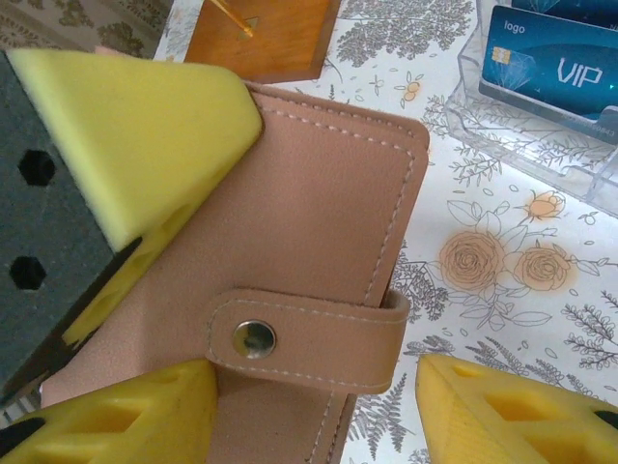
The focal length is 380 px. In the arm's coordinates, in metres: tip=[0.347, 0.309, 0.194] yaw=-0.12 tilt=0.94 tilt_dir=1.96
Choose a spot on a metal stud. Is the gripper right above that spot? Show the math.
Metal stud: pixel (253, 338)
Where the gripper would land: (316, 375)
Offset right in the image ≈ 0.000 m
Offset up in the image ≈ 0.008 m
Image right, in the arm's axes = (cos(yaw), sin(yaw)) = (cos(-0.12), sin(-0.12)) = (0.993, -0.120)
Image up, in the arm's axes = (-sin(yaw), cos(yaw)) = (0.120, 0.993)
Move = offset right * image right + offset up * image up = 0.000 * (0.993, -0.120) + 0.008 * (0.120, 0.993) = (0.001, 0.008) m
New position = tip + move = (0.347, 0.309) + (0.001, 0.008) = (0.348, 0.317) m
Distance to move = sqrt(0.001^2 + 0.008^2) = 0.008 m
Lined up (within 0.02 m)? 0.008 < 0.02, so yes
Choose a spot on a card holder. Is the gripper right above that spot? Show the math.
Card holder: pixel (319, 232)
Where the gripper would land: (316, 375)
Offset right in the image ≈ 0.014 m
Offset up in the image ≈ 0.030 m
Image right, in the arm's axes = (cos(yaw), sin(yaw)) = (cos(-0.12), sin(-0.12)) = (0.993, -0.120)
Image up, in the arm's axes = (-sin(yaw), cos(yaw)) = (0.120, 0.993)
Move = offset right * image right + offset up * image up = 0.014 * (0.993, -0.120) + 0.030 * (0.120, 0.993) = (0.018, 0.028) m
New position = tip + move = (0.347, 0.309) + (0.018, 0.028) = (0.365, 0.337) m
Distance to move = sqrt(0.018^2 + 0.028^2) = 0.033 m
Lined up (within 0.02 m)? 0.033 >= 0.02, so no
